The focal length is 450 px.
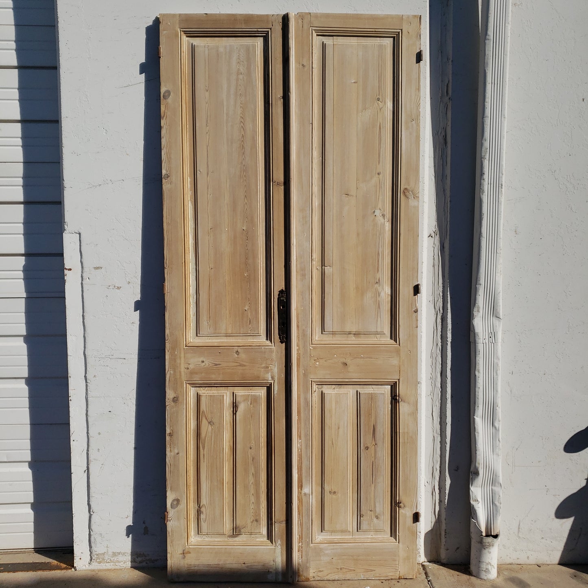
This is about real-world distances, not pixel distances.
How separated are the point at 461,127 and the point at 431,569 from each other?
8.30 ft

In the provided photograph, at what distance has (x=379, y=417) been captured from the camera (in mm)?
2535

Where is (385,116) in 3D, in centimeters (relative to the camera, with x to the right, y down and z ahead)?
(49, -95, 244)

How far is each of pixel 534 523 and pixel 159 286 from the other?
8.49 ft

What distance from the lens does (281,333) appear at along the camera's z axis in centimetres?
250

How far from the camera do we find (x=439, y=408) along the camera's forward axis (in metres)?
2.63

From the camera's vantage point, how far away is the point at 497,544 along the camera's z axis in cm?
259

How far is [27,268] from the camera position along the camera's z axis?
9.00ft

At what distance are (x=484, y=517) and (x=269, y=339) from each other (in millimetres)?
1563

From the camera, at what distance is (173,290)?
246 centimetres

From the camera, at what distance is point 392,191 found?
97.3 inches

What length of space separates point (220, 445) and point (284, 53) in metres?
2.17

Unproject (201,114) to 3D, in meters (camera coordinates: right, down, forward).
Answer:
(-0.50, -0.96, 2.43)

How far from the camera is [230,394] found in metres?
2.53

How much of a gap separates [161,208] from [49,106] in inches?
38.1

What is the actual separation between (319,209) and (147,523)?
6.71 ft

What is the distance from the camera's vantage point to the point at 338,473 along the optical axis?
100 inches

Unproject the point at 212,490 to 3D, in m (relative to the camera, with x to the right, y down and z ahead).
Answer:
(-0.46, 1.10, 2.54)
